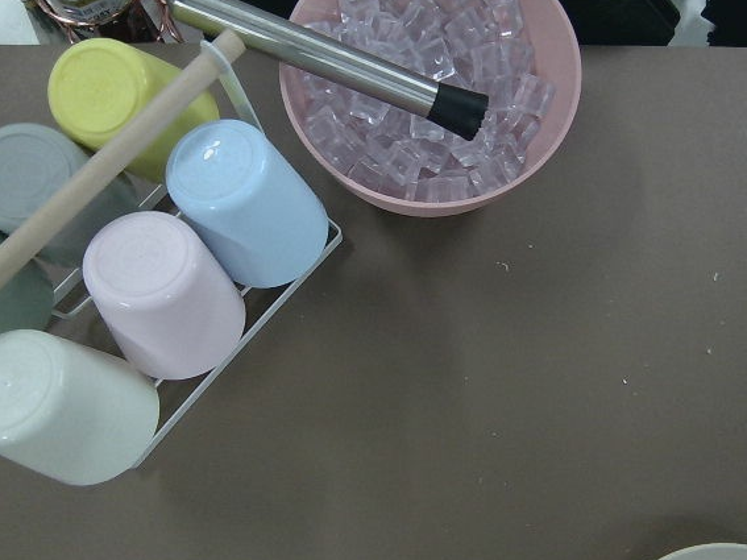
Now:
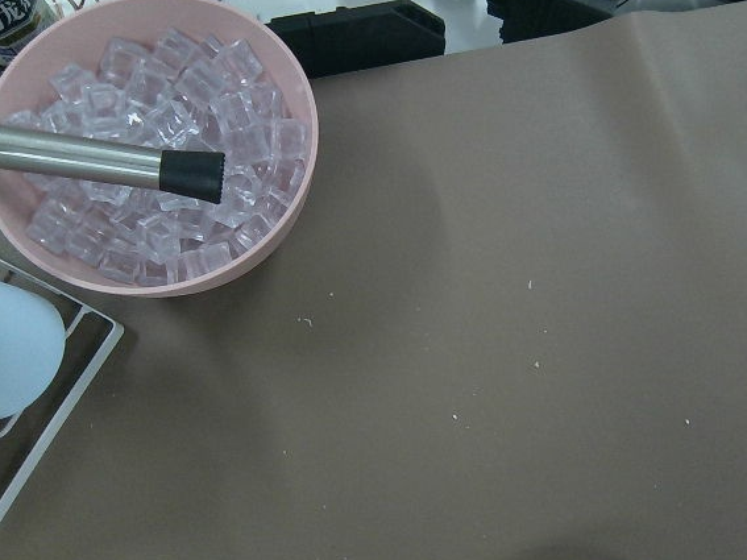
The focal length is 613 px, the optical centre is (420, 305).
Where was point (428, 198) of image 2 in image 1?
[634, 177]
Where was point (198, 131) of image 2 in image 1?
[454, 71]
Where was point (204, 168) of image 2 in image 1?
[470, 106]
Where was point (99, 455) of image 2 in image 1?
[304, 343]
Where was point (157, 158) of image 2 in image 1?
[433, 89]
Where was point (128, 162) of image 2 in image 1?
[406, 86]
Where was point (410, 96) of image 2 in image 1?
[632, 79]
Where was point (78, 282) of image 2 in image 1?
[351, 184]
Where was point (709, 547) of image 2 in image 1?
out of view
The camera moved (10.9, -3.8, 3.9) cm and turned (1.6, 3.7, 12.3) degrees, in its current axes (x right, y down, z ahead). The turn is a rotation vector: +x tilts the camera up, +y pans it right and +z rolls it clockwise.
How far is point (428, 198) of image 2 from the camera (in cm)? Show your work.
Match in image 1: (634, 177)
Lens distortion: small
Without the rotation = (634, 177) rotated by (-1.6, -3.7, -12.3) degrees = (560, 160)
Disparity in x = 560 - 428 = 132 px
Pixels from centre = 560 - 420 = 140 px
Depth = (focal length * move right - pixels from centre * move ahead) / disparity = (613 * 10.9 - 140 * 3.9) / 132 = (6681.7 - 546) / 132 = 6135.7 / 132 = 46.5 cm
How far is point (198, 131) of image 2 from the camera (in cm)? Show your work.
Match in image 1: (454, 71)
Lens distortion: small
Without the rotation = (454, 71) rotated by (-1.6, -3.7, -12.3) degrees = (366, 92)
Disparity in x = 366 - 198 = 168 px
Pixels from centre = 366 - 420 = -54 px
Depth = (focal length * move right - pixels from centre * move ahead) / disparity = (613 * 10.9 - (-54) * 3.9) / 168 = (6681.7 - (-210.6)) / 168 = 6892.3 / 168 = 41.0 cm
